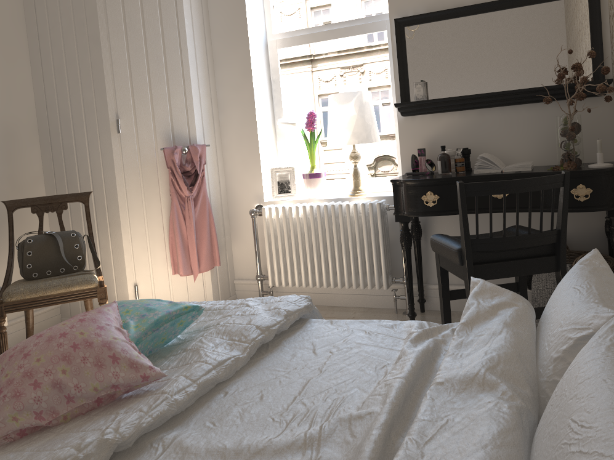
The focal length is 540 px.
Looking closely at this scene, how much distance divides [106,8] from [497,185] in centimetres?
249

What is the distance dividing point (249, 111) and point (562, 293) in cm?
262

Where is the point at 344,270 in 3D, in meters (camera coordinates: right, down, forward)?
(0.23, 0.24, 3.33)

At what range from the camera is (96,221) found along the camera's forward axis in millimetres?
3421

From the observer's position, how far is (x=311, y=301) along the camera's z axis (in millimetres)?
1900

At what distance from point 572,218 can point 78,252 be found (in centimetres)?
264

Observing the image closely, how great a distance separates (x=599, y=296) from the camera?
1175 millimetres

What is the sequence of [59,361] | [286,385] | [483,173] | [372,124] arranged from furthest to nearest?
[372,124], [483,173], [286,385], [59,361]

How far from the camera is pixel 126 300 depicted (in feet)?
5.44

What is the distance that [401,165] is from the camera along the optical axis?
10.6 feet

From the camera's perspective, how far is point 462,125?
305 centimetres

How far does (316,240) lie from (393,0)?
1509 mm

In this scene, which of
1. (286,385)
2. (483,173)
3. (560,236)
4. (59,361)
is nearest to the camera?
(59,361)

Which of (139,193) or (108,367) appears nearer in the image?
(108,367)

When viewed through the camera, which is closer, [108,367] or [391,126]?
[108,367]

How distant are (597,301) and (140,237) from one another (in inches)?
109

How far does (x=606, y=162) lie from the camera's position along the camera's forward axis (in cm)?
274

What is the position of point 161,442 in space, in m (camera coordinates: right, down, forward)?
(-0.29, 0.42, 1.13)

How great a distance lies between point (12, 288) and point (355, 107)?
82.4 inches

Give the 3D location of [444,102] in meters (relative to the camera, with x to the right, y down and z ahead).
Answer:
(0.77, -0.72, 3.01)

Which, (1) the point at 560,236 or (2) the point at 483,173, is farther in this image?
(2) the point at 483,173

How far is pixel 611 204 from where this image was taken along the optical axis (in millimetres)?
2495

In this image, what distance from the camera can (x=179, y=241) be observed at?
339cm
